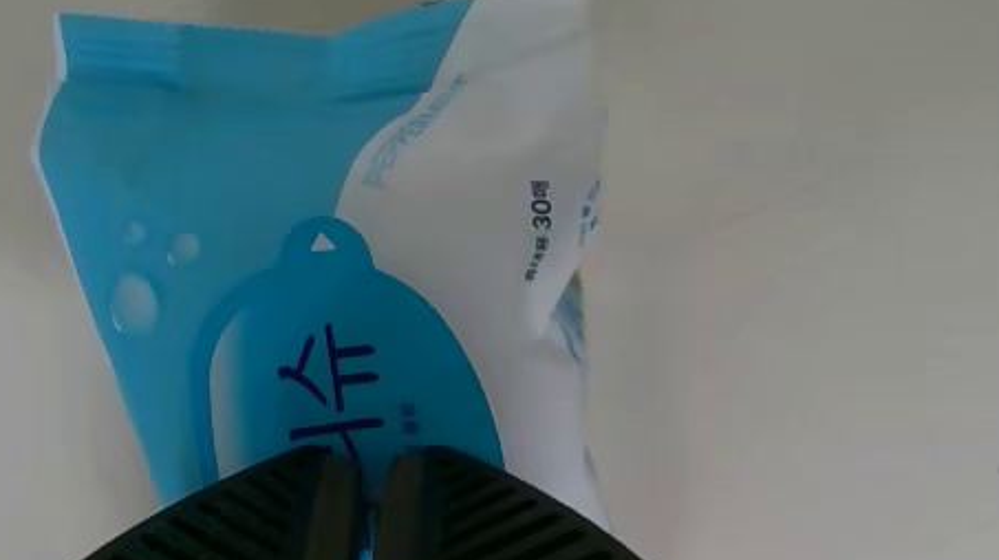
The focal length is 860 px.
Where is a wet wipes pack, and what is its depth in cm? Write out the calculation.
Location: (327, 232)
Edge pixels: (72, 255), (581, 252)
Size in pixels = sqrt((581 - 72)^2 + (255 - 252)^2) = 509 px
Physical size: about 7.1 cm
Distance = focal length * physical size / size in pixels = 860 * 7.1 / 509 = 12.0 cm
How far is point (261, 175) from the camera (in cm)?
11.9
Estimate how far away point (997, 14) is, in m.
0.158
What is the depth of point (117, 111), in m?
0.120
